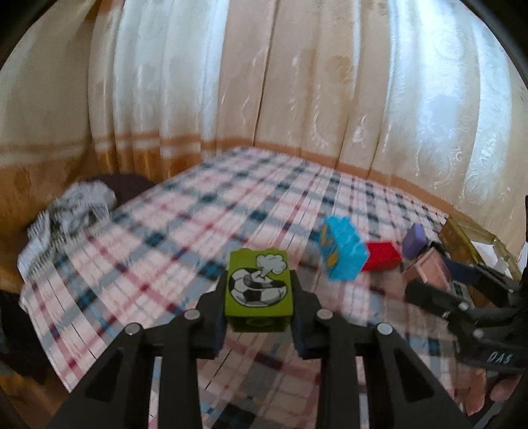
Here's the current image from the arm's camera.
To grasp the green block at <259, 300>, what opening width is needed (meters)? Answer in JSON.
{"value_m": 0.031}
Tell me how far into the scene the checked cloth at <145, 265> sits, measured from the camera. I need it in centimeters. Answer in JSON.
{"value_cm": 17.8}
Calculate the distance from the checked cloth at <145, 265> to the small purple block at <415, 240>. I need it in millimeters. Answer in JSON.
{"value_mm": 322}
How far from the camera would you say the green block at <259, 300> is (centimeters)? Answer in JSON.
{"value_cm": 8.8}
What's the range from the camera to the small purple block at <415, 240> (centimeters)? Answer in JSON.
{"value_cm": 20.7}
